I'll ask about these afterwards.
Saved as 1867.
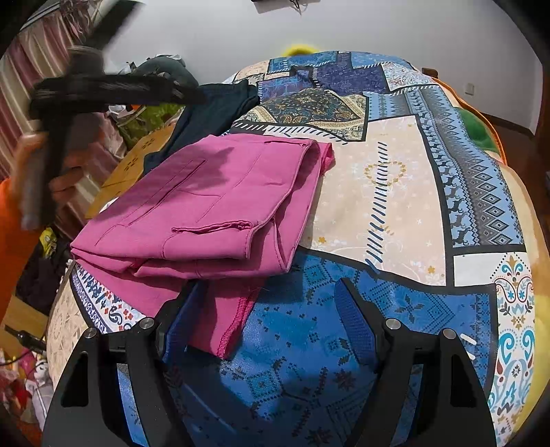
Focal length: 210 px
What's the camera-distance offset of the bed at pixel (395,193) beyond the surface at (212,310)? roughly 3 inches
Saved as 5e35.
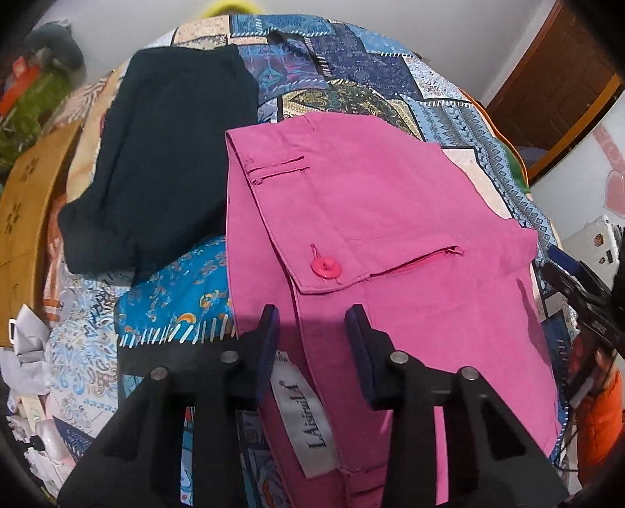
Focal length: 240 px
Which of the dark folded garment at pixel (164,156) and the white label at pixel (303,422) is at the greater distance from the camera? the dark folded garment
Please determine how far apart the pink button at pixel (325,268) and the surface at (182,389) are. roughly 4 inches
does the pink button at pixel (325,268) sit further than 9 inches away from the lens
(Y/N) N
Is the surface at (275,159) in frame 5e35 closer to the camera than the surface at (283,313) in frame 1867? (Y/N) N
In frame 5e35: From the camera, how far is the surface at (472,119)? roughly 14 inches
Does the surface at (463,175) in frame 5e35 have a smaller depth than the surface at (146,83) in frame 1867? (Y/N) N
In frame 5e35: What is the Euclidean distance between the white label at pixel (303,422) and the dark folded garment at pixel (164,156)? roughly 10 inches
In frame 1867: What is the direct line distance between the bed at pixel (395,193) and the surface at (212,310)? roughly 8 inches
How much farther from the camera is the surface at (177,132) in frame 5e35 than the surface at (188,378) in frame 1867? 5 inches
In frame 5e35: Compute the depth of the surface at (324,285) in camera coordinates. roughly 5 inches
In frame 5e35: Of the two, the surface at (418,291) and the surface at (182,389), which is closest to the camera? the surface at (182,389)
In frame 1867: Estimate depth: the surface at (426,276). roughly 5 inches
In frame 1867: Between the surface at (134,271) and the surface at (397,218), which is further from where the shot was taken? the surface at (397,218)
